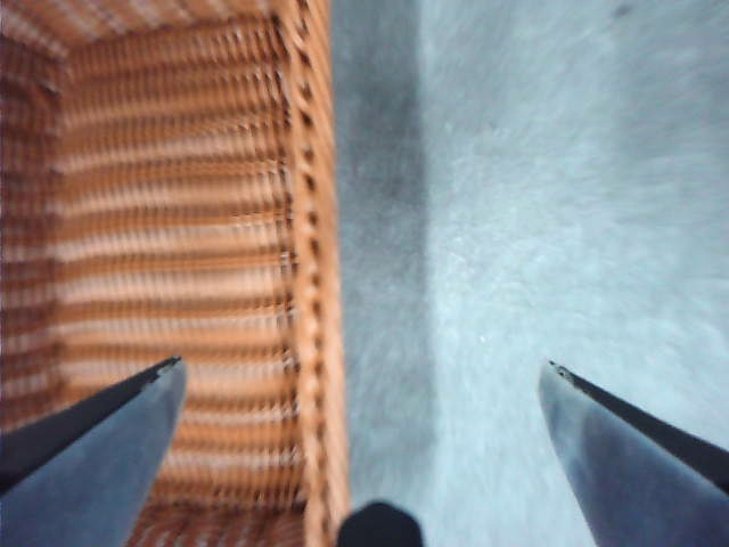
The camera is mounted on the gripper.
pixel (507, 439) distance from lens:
9 inches.
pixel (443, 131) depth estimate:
9 inches.
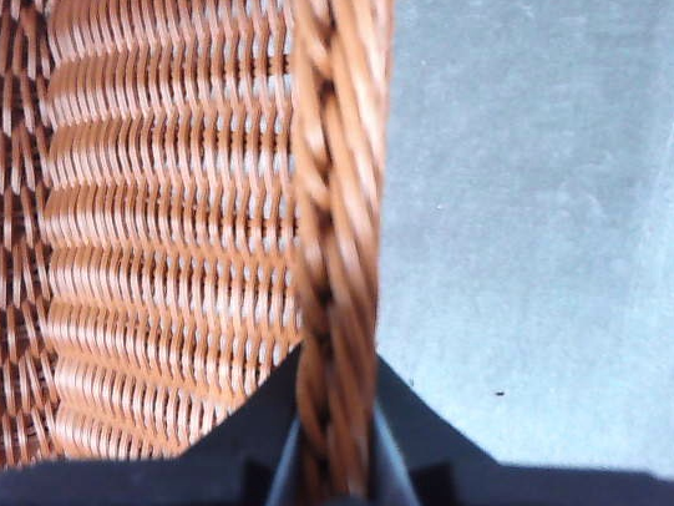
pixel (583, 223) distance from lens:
13 inches.
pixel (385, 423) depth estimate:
4 inches.
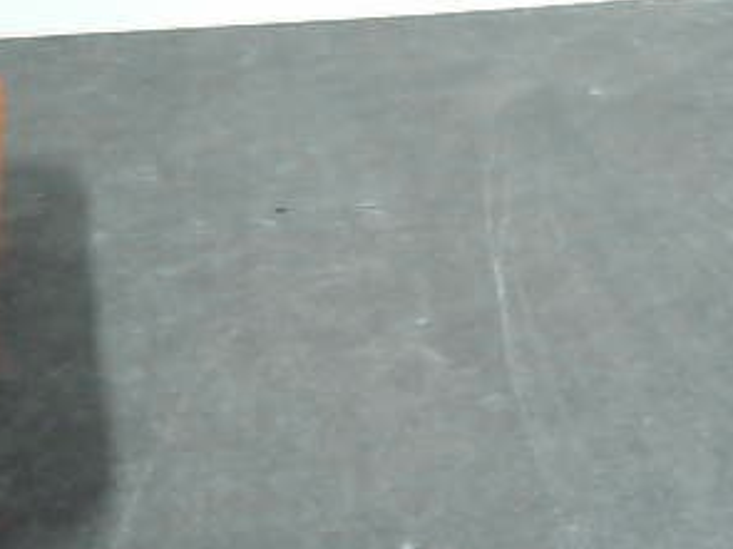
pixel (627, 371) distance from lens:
15 inches.
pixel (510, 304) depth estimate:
16 inches.
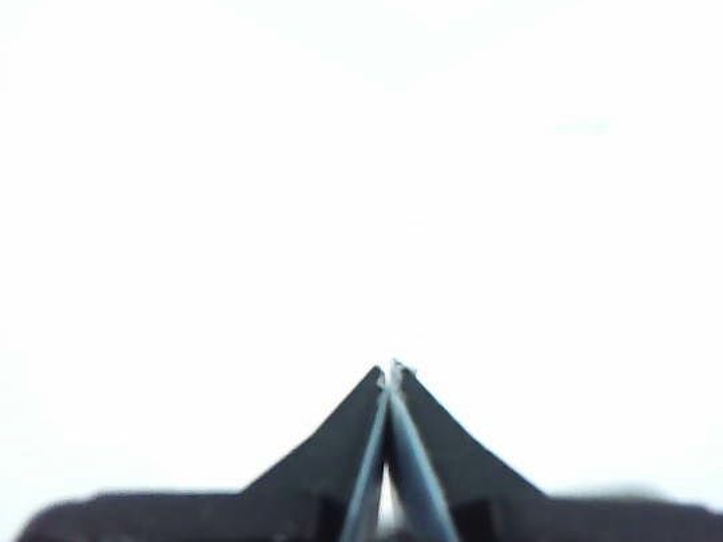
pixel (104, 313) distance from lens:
29 inches.
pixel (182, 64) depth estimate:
27 inches.
